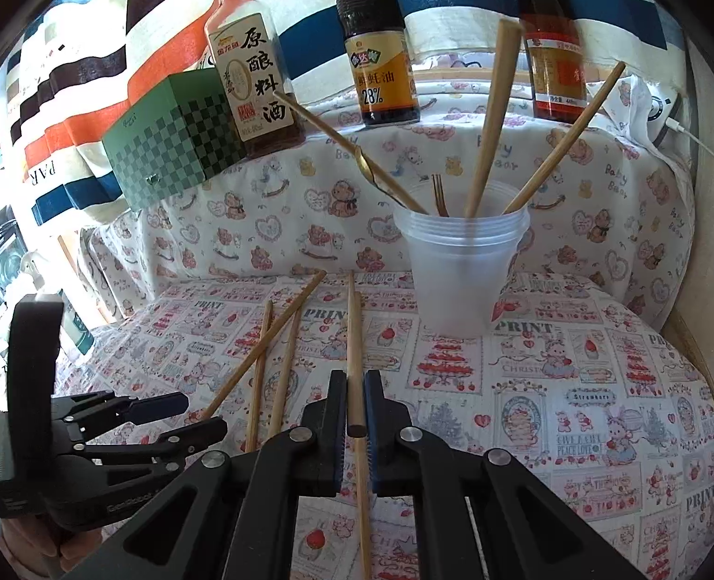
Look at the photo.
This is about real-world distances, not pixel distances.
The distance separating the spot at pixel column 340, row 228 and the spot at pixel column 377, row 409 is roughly 22.1cm.
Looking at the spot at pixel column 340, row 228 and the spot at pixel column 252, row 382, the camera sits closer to the spot at pixel column 252, row 382.
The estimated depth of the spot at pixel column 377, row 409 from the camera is 8.9cm.
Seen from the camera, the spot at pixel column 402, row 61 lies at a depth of 20.1cm.
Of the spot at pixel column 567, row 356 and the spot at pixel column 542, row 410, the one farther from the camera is the spot at pixel column 567, row 356.
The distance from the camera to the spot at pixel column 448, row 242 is 15.9cm.
